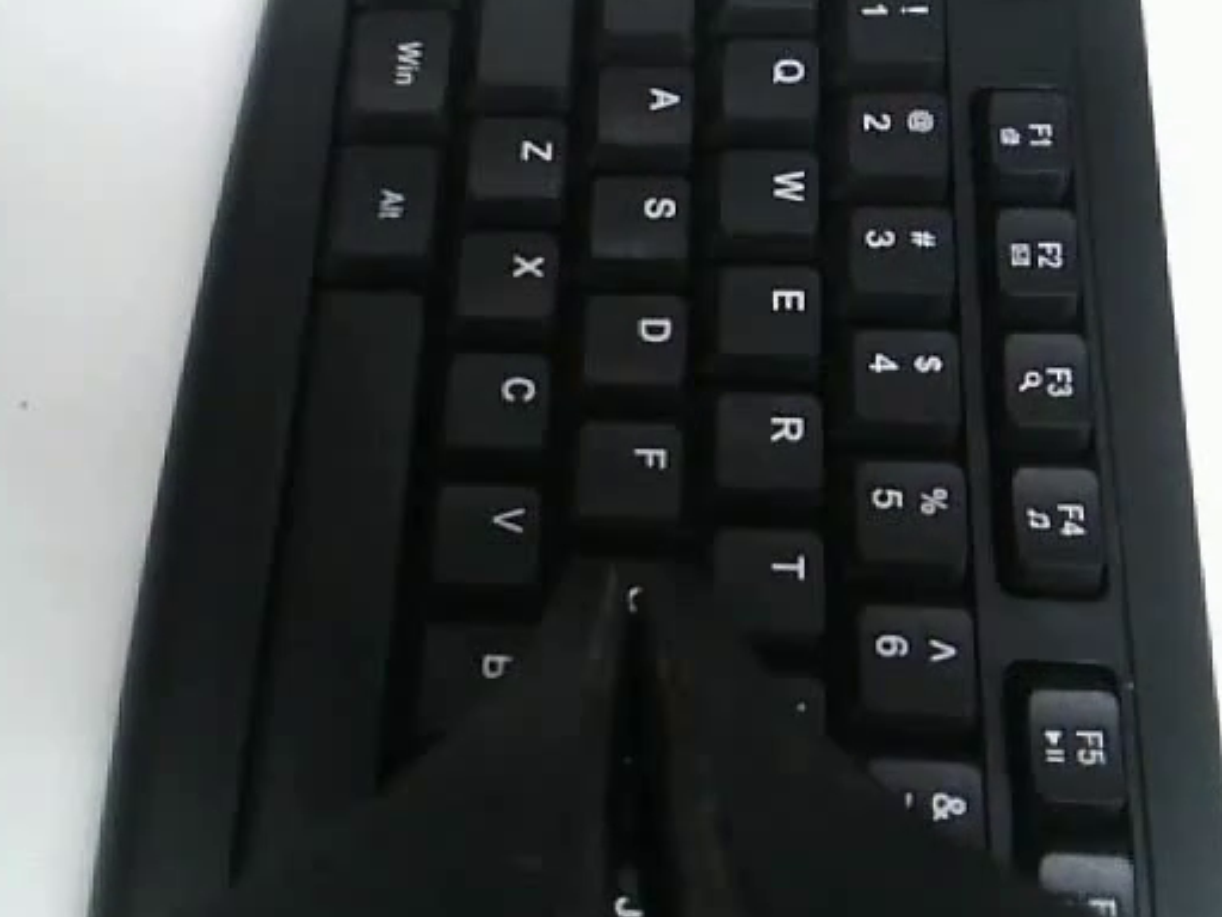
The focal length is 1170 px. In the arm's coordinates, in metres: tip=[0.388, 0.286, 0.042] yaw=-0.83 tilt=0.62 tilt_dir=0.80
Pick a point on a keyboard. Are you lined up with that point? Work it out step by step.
Keyboard: pixel (695, 216)
Where the gripper would land if lowered straight down: (635, 708)
Gap right in the image ≈ 0.008 m
Gap up in the image ≈ 0.071 m
Image right, in the arm's axes = (cos(yaw), sin(yaw)) = (cos(-0.83), sin(-0.83)) = (0.675, -0.738)
Image up, in the arm's axes = (-sin(yaw), cos(yaw)) = (0.738, 0.675)
Move = gap right × image right + gap up × image up = 0.008 × (0.675, -0.738) + 0.071 × (0.738, 0.675) = (0.058, 0.042) m
New position = tip + move = (0.388, 0.286) + (0.058, 0.042) = (0.446, 0.328) m
Length of the move = √(0.058² + 0.042²) = 0.072 m
Lined up (within 0.02 m)? 0.072 ≥ 0.02, so no
